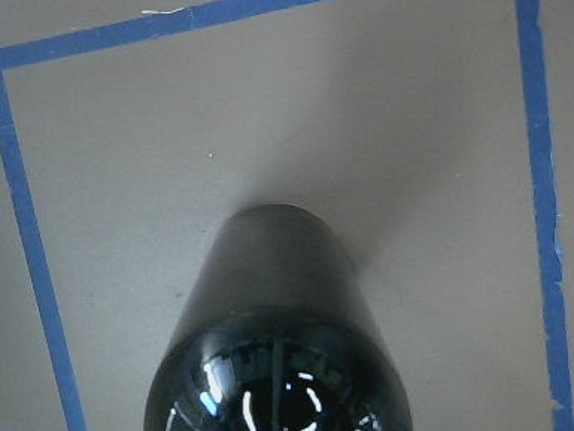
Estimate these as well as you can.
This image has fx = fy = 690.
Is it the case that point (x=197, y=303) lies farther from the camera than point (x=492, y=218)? no
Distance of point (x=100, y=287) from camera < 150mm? no
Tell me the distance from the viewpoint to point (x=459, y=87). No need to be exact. 314mm
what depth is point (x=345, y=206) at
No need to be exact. 324mm
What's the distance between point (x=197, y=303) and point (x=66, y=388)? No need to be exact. 172mm
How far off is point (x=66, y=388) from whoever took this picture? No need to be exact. 344mm
